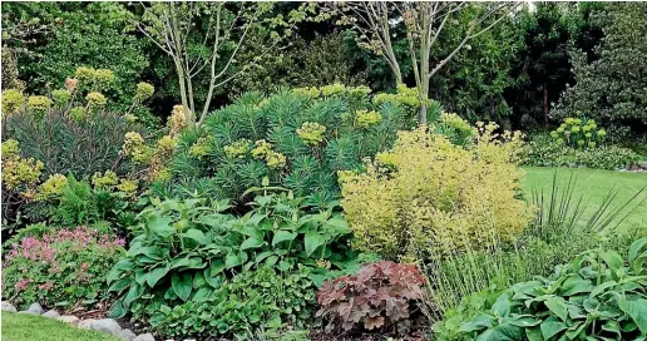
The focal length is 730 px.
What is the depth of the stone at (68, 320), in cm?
444.5
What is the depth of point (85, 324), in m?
4.33
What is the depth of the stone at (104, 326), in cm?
427.3
